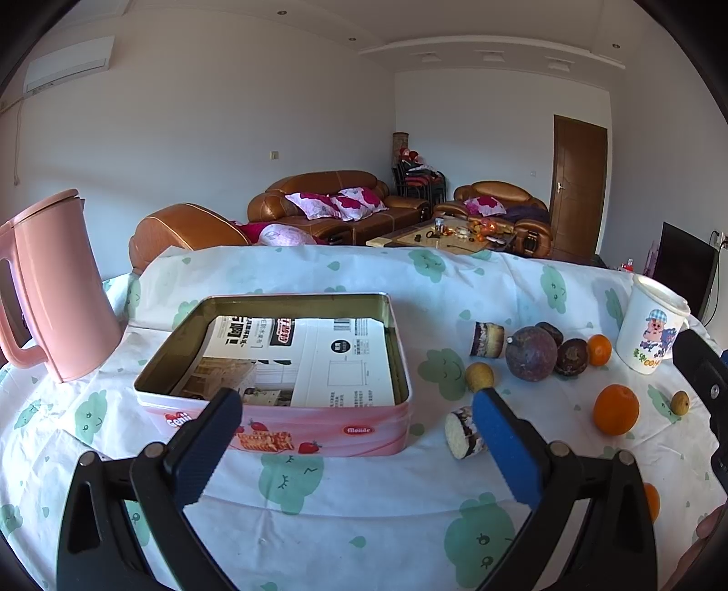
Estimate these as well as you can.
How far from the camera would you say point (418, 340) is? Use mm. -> From the viewpoint of this photo, point (418, 340) is 284 mm away.
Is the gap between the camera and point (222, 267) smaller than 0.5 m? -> Yes.
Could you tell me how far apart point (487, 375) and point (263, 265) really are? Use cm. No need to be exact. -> In the real scene, point (487, 375) and point (263, 265) are separated by 28 cm, point to point.
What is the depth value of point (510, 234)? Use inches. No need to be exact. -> Measured from the camera, point (510, 234) is 81 in away.
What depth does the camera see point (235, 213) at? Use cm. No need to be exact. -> From the lens, point (235, 213) is about 239 cm away.
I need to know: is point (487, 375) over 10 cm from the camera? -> Yes.
